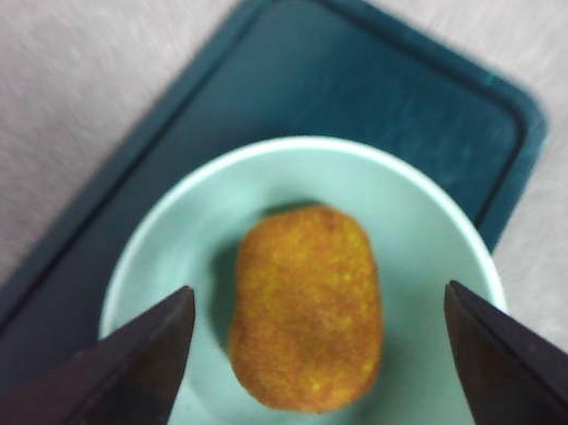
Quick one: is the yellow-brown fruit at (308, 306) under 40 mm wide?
no
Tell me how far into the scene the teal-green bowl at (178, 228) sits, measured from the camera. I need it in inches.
6.7
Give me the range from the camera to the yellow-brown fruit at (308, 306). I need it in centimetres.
16.1
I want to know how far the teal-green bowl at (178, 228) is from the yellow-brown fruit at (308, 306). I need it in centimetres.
5.2
